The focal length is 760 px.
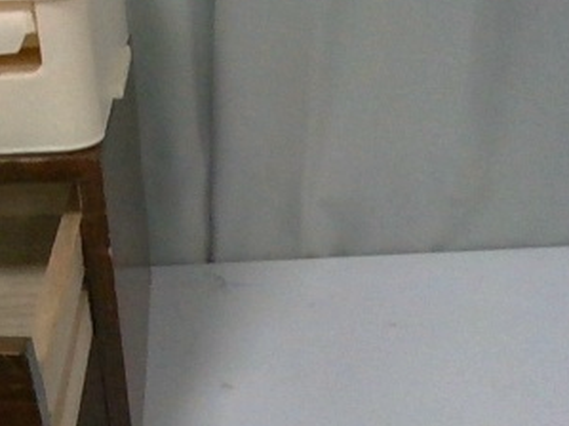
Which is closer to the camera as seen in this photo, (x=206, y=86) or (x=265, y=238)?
(x=206, y=86)

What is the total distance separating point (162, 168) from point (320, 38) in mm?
163

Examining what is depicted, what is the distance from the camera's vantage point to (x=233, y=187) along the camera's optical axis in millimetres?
645

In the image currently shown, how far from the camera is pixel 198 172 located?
637 millimetres

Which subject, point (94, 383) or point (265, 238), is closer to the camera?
point (94, 383)

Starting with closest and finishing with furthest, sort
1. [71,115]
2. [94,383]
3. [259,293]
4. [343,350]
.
[71,115] → [94,383] → [343,350] → [259,293]

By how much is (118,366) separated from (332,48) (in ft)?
1.039

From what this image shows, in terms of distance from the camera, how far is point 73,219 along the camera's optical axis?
35.2 cm

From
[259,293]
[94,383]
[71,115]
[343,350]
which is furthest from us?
[259,293]

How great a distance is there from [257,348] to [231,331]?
0.101ft

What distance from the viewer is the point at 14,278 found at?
394mm

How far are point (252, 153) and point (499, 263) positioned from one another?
248mm

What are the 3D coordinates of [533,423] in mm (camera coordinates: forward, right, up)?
(512, 166, -141)

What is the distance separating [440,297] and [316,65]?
21.8 cm

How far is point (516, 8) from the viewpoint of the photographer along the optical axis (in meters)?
0.600

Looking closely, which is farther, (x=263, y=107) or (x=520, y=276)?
(x=520, y=276)

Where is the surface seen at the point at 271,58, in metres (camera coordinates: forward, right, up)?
(0.591, -0.011, 0.117)

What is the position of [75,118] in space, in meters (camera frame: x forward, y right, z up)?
(0.335, -0.093, 0.042)

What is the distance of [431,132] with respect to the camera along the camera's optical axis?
25.29 inches

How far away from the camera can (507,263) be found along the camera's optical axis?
0.700 meters

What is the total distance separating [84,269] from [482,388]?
0.314 metres

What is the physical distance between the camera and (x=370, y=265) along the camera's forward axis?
69.1 centimetres

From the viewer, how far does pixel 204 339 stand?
1.908ft
